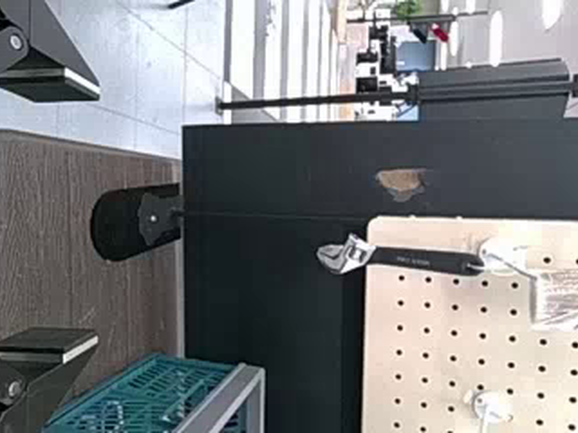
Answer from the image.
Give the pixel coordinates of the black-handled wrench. (401, 258)
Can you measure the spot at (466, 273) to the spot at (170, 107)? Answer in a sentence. The distance from the spot at (466, 273) to the spot at (170, 107) is 1.322 m.
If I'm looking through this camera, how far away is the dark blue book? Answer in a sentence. I don't see any dark blue book in this image.
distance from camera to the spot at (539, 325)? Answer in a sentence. The spot at (539, 325) appears at a camera distance of 0.329 m.
